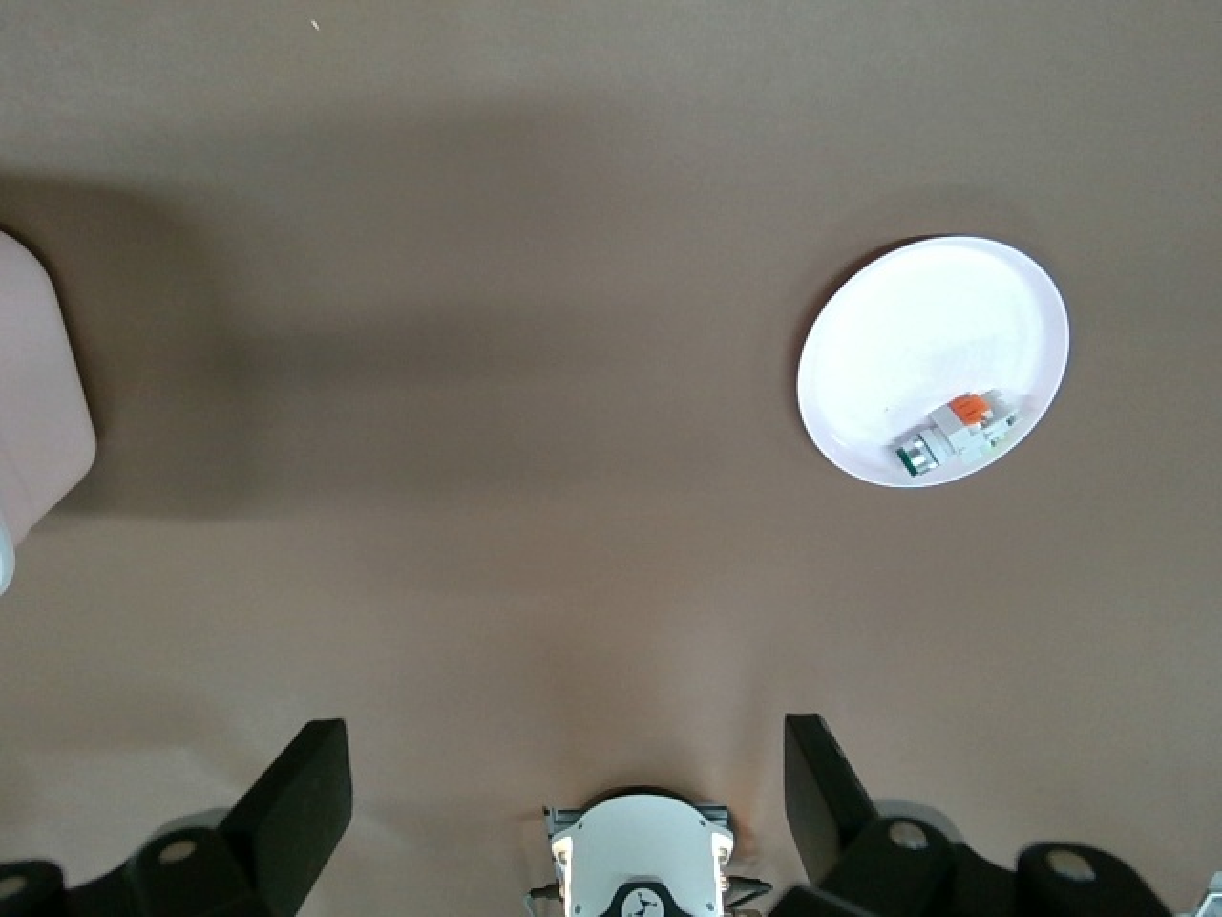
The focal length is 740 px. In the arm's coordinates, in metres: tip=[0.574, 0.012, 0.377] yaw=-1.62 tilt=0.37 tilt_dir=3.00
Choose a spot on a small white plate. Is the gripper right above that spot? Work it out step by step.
Small white plate: at (951, 316)
Where the gripper would land: (612, 289)
Offset right in the picture ≈ 0.234 m
Offset up in the picture ≈ -0.019 m
Picture right, in the arm's axes = (cos(yaw), sin(yaw)) = (cos(-1.62), sin(-1.62)) = (-0.049, -0.999)
Picture up, in the arm's axes = (-sin(yaw), cos(yaw)) = (0.999, -0.049)
Move = offset right × picture right + offset up × picture up = 0.234 × (-0.049, -0.999) + (-0.019) × (0.999, -0.049) = (-0.030, -0.233) m
Goal = tip + move = (0.574, 0.012) + (-0.030, -0.233) = (0.544, -0.221) m
Distance to move = √((-0.030)² + (-0.233)²) = 0.235 m
Lined up (within 0.02 m)? 0.235 ≥ 0.02, so no
